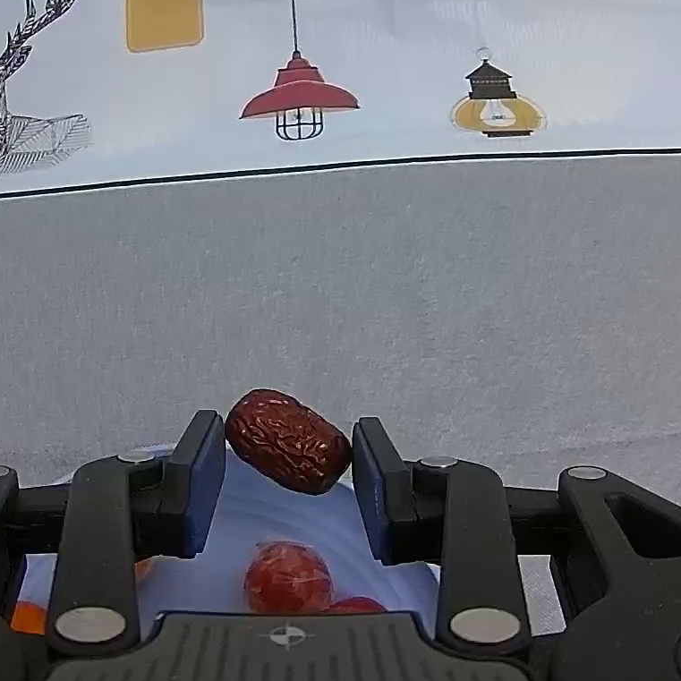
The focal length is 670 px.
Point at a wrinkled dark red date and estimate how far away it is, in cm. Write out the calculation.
Pixel: (273, 431)
Opposite edges: (234, 406), (339, 476)
Apparent size = sqrt((339 - 234)**2 + (476 - 406)**2) = 126 px
Physical size ~ 2.8 cm
Depth = focal length * physical size / apparent size = 670 * 2.8 / 126 = 14.9 cm
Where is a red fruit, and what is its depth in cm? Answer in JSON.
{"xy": [287, 581], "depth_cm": 22.0}
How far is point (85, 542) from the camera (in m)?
0.073
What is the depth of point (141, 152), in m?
0.453
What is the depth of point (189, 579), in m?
0.242
